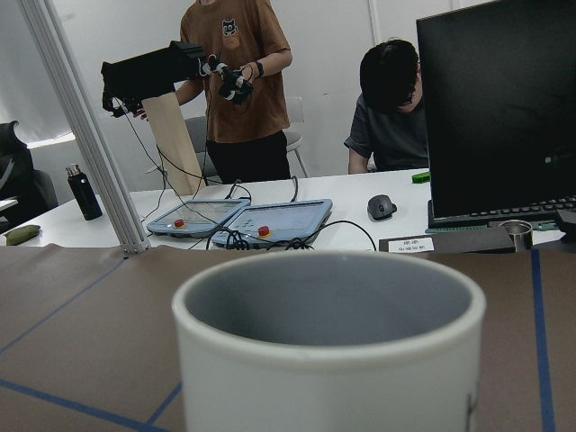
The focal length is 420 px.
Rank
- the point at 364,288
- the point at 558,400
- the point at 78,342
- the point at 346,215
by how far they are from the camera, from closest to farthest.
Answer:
1. the point at 364,288
2. the point at 558,400
3. the point at 78,342
4. the point at 346,215

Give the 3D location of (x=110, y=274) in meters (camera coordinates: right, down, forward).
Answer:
(-0.383, 0.127, 0.891)

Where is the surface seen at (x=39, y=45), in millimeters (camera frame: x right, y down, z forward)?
(-472, -320, 783)

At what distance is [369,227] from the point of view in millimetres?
1037

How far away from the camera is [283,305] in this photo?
0.15 meters

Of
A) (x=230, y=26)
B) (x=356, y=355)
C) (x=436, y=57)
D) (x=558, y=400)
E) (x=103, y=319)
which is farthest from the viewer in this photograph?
(x=230, y=26)

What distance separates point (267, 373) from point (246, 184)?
1.56 m

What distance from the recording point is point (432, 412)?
0.10 metres

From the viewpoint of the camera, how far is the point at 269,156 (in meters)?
1.97

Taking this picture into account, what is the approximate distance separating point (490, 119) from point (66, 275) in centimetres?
90.7

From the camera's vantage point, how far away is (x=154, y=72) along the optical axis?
1479mm

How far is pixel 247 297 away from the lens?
150 mm

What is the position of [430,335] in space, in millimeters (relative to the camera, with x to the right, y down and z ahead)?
(33, 28, 96)

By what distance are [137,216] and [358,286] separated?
861 mm

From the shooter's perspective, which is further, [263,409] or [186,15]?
[186,15]

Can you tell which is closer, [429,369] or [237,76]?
[429,369]

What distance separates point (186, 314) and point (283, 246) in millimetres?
891

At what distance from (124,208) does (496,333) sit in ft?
2.45

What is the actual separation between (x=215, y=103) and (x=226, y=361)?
191.5 centimetres

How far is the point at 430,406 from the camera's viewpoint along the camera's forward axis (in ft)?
0.31

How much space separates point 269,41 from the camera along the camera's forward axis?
1.84 m

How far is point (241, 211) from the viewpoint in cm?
127.0

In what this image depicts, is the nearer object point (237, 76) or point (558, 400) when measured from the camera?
point (558, 400)
